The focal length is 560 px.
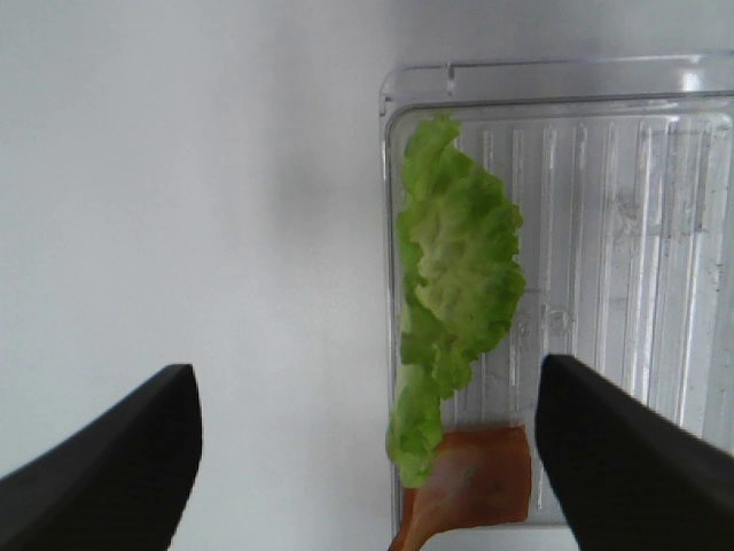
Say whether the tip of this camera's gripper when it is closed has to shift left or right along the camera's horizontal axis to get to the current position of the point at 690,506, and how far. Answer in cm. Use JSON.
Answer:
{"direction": "right", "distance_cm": 4.0}

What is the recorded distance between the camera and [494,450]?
9.22 inches

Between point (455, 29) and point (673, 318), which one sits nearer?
point (455, 29)

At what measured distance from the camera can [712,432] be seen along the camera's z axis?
234mm

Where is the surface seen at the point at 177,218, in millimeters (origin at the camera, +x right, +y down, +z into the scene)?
(-73, -12, 221)

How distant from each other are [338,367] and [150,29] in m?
0.147

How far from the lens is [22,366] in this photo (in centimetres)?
23.6

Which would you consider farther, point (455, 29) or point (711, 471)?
point (455, 29)

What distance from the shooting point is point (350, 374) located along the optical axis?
0.769 ft

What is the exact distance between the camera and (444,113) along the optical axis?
0.692 feet

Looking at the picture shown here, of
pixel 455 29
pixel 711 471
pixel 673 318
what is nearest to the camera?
pixel 711 471

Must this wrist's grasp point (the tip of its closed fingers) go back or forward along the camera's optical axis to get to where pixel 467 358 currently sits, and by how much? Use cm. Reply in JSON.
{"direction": "forward", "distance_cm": 10.4}

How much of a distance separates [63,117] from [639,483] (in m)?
0.218

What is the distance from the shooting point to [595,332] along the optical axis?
0.228 meters

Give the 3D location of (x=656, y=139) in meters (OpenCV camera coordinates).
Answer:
(0.108, -0.041, 0.211)

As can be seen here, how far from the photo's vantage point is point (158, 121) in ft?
0.701

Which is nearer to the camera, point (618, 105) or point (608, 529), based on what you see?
point (608, 529)

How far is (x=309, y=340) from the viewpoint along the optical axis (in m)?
0.231

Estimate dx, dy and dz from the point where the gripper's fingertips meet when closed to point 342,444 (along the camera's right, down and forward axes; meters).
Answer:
(-0.010, 0.051, 0.121)

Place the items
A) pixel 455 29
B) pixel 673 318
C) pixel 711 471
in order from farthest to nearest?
pixel 673 318
pixel 455 29
pixel 711 471

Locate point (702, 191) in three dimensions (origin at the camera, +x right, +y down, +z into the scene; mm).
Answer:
(127, -22, 214)

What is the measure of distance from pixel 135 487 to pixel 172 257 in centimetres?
14.5

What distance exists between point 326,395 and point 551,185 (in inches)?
4.86

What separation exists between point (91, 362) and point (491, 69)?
0.196 m

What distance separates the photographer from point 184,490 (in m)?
0.110

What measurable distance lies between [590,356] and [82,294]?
8.10 inches

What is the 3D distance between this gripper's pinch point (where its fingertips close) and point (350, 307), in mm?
108
